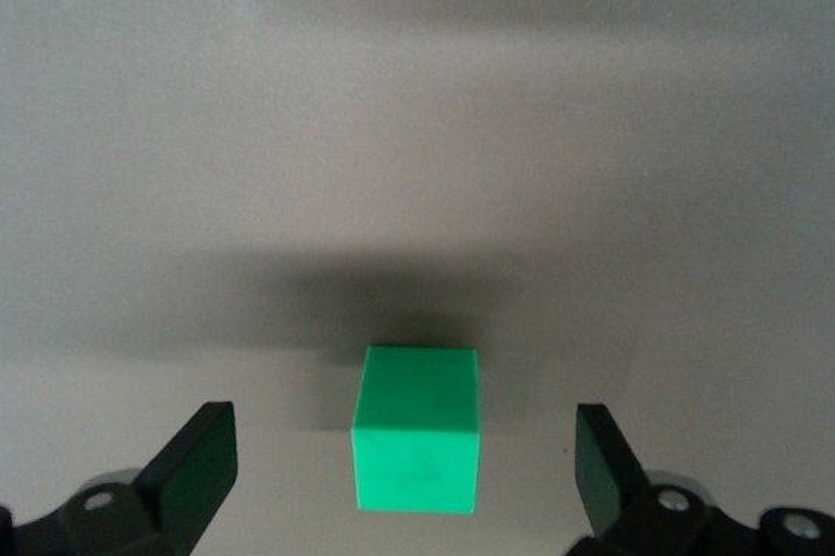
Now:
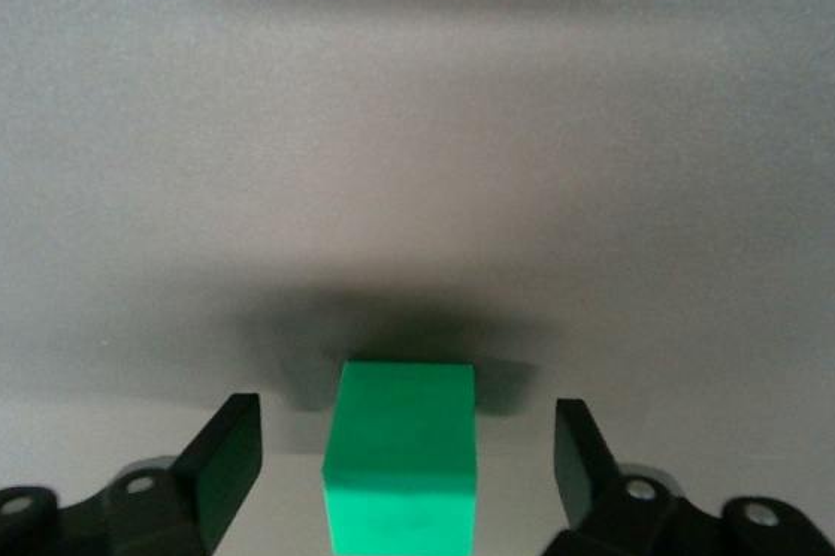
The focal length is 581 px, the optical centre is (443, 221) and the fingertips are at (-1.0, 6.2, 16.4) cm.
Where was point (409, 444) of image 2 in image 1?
[421, 405]
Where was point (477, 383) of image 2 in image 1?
[480, 357]
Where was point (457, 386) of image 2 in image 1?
[463, 366]
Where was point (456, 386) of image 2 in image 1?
[462, 366]
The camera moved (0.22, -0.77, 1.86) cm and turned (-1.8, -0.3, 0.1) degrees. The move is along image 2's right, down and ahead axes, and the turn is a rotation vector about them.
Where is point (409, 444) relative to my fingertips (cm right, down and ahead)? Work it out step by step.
Match in image 1: (421, 405)
Lens distortion: small
With the camera's turn undone = (421, 405) rotated by (1.8, 0.3, -0.1) degrees = (425, 385)
Parallax in y = 385 - 444 = -59 px
Pixels from centre = 385 - 221 = 164 px
Depth = (focal length * move down - pixels from centre * move ahead) / parallax = (581 * (-0.77) - 164 * 1.86) / (-59) = (-447.37 - 305.04) / (-59) = -752.41 / (-59) = 12.8 cm
Right of the camera = (x - centre x) * depth / focal length = (409 - 443) * 12.8 / 581 = -0.7 cm
Down from the camera = (y - centre y) * depth / focal length = (444 - 221) * 12.8 / 581 = 4.9 cm
From the fingertips = (right, down, depth) - fingertips = (-0.7, 4.9, 12.8) - (-1.0, 6.2, 16.4) = (0.3, -1.3, -3.6) cm
Between the fingers? maybe
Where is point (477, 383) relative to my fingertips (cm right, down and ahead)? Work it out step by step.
Match in image 1: (480, 357)
Lens distortion: small
With the camera's turn undone = (480, 357) rotated by (1.8, 0.3, -0.1) degrees = (483, 338)
Parallax in y = 338 - 383 = -45 px
Pixels from centre = 338 - 221 = 117 px
Depth = (focal length * move down - pixels from centre * move ahead) / parallax = (581 * (-0.77) - 117 * 1.86) / (-45) = (-447.37 - 217.62) / (-45) = -664.99 / (-45) = 14.8 cm
Right of the camera = (x - centre x) * depth / focal length = (477 - 443) * 14.8 / 581 = 0.9 cm
Down from the camera = (y - centre y) * depth / focal length = (383 - 221) * 14.8 / 581 = 4.1 cm
From the fingertips = (right, down, depth) - fingertips = (0.9, 4.1, 14.8) - (-1.0, 6.2, 16.4) = (1.9, -2.1, -1.6) cm
Between the fingers? no
